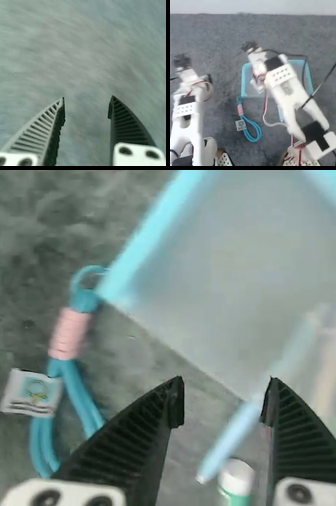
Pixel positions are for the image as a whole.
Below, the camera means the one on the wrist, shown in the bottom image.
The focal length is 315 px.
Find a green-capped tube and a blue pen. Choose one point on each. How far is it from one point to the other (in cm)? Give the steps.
Green-capped tube: at (236, 478), depth: about 21.6 cm
Blue pen: at (236, 438), depth: about 21.5 cm
Difference in the image plane: about 2.7 cm
Depth difference = 21.6 - 21.5 = 0.1 cm
Straight-line distance = sqrt(difference in the image plane^2 + depth difference^2) = sqrt(2.7^2 + 0.1^2) = 2.7 cm
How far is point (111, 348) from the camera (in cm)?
19.8
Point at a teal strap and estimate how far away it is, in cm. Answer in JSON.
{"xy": [42, 444], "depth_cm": 21.3}
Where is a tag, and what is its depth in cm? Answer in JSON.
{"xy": [29, 392], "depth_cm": 20.5}
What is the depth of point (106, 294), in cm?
18.9
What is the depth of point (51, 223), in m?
0.179
